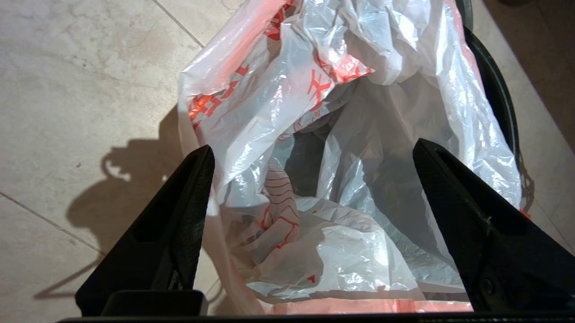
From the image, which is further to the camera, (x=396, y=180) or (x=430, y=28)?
(x=396, y=180)

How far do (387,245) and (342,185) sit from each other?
8.7cm

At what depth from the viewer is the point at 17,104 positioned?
1.158 feet

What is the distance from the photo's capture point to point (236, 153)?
175 millimetres

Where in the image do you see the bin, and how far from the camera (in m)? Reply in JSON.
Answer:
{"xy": [498, 99], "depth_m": 0.247}

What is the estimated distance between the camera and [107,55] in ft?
1.255

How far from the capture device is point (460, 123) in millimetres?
181

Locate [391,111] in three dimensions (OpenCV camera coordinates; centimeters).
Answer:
(9.1, -4.7, 25.7)

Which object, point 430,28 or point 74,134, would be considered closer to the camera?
point 430,28

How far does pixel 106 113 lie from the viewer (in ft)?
1.269

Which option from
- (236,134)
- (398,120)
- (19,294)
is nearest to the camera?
(236,134)

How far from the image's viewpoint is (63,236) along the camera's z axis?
379mm

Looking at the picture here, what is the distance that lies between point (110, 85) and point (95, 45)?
0.172 ft

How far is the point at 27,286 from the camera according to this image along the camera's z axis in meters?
0.368

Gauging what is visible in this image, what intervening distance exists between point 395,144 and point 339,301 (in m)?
0.150

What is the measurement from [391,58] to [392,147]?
10.4 centimetres

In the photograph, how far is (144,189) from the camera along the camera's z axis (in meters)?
0.411

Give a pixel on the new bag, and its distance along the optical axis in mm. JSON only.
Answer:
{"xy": [360, 89], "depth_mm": 281}

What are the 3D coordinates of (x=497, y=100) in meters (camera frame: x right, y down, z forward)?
(0.179, -0.054, 0.248)
